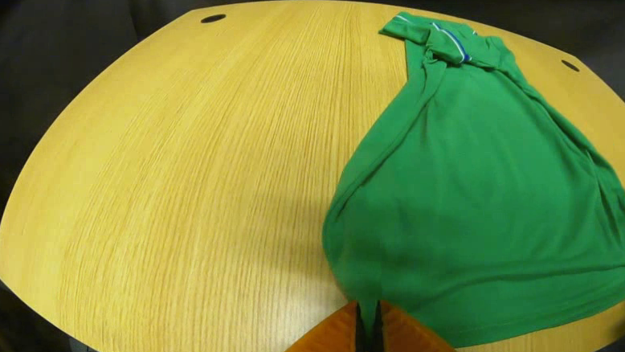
How far does the camera sit from the point at 328,279?
Answer: 143 mm.
Give the 3D distance separating the point at 200,255 and the point at 174,88.
Answer: 229 mm.
Say whether the point at 465,245 is located less than 60 mm from the camera that shot this. (Y/N)
Answer: N.
Tell me how far into the scene the point at 526,263 sits, measured from the camera.
Answer: 119 mm.
How far into the scene is the point at 241,27, counting from the camera?
Answer: 369 mm.
Has the point at 174,88 got more than 350 mm of space between it and the camera? (Y/N)
Answer: N.
Distance of the point at 439,201 relative to the point at 241,27?
Answer: 436 mm.
The point at 200,255 is less than 230 mm from camera, true? (Y/N)
Answer: Y.
